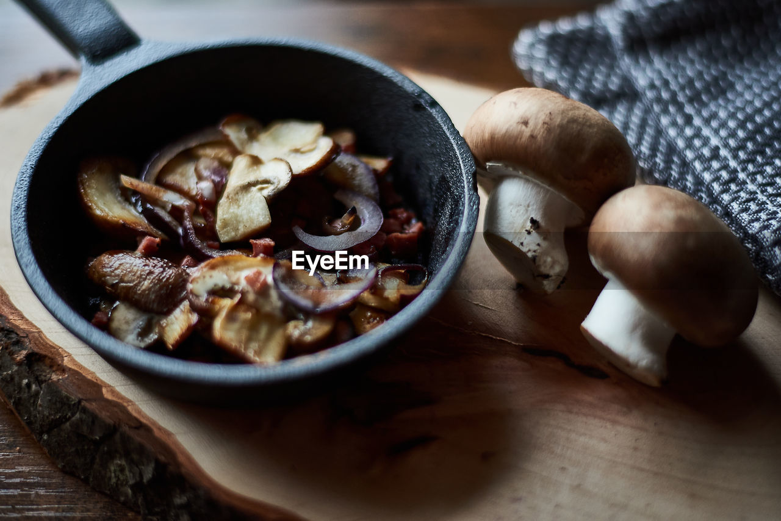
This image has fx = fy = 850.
Distance (the mushroom cap at x=553, y=144, the mushroom stem at x=528, y=228): 0.023 m
the mushroom stem at x=528, y=228 span across: 0.026 m
the mushroom cap at x=553, y=144 long side: 0.043 m
